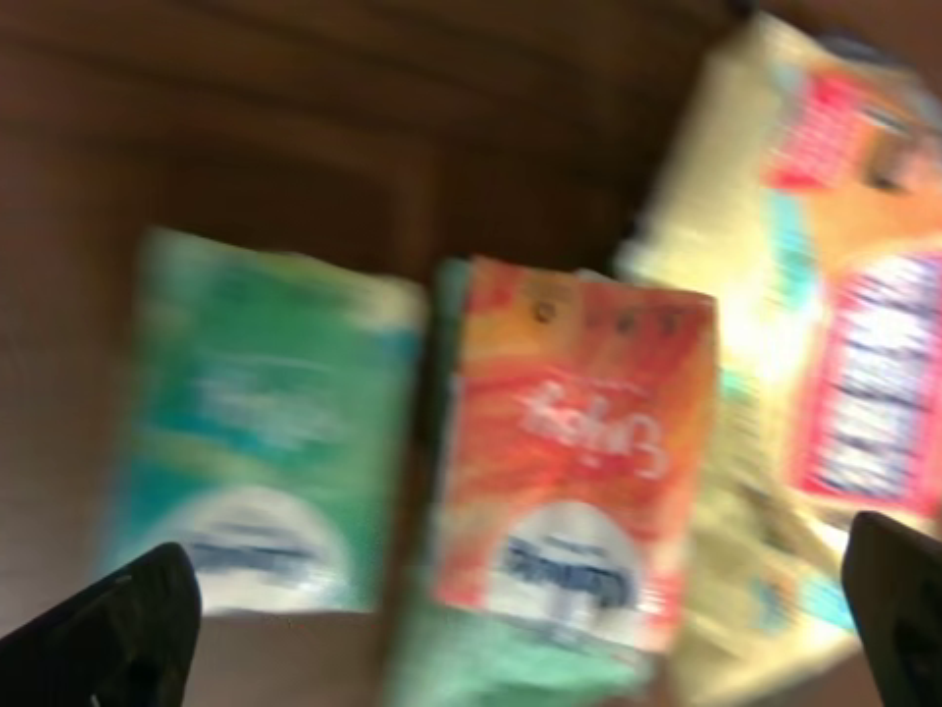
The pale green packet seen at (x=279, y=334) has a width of 55 millimetres.
